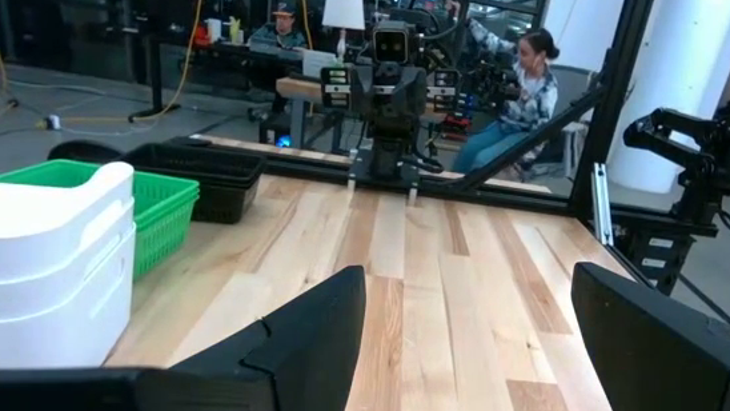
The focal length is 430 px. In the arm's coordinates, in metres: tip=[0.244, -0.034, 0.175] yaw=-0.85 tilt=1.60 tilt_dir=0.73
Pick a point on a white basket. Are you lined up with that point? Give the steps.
White basket: at (65, 336)
Where the gripper would land, going straight down: below the picture
Error right in the picture ≈ -0.210 m
Error up in the picture ≈ 0.122 m
Picture right, in the arm's axes = (cos(yaw), sin(yaw)) = (cos(-0.85), sin(-0.85)) = (0.660, -0.751)
Picture up, in the arm's axes = (-sin(yaw), cos(yaw)) = (0.751, 0.660)
Move = error right × picture right + error up × picture up = -0.210 × (0.660, -0.751) + 0.122 × (0.751, 0.660) = (-0.047, 0.238) m
Goal = tip + move = (0.244, -0.034) + (-0.047, 0.238) = (0.197, 0.204) m
Length of the move = √((-0.047)² + 0.238²) = 0.243 m
Lined up (within 0.02 m)? 0.243 ≥ 0.02, so no
